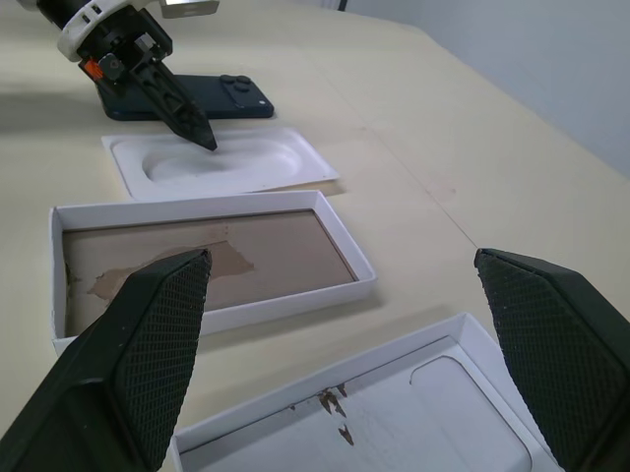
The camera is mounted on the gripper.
Depth of pixel 190,175 from the viewer?
I'd say 29.5 centimeters.
Looking at this photo, what's the depth of pixel 575,386?
The depth is 6.5 centimeters.
Which is farther from the spot the photo was taken from, pixel 283,273 or pixel 480,434?
Farther: pixel 283,273
Can you tell me which is farther away, pixel 526,371 or pixel 222,171?
It would be pixel 222,171.
What depth does the camera see pixel 535,387 at?
Roughly 7.6 centimeters from the viewpoint.
Length of the straight line joining pixel 283,273 and pixel 535,387?
My estimate is 18.0 centimeters.
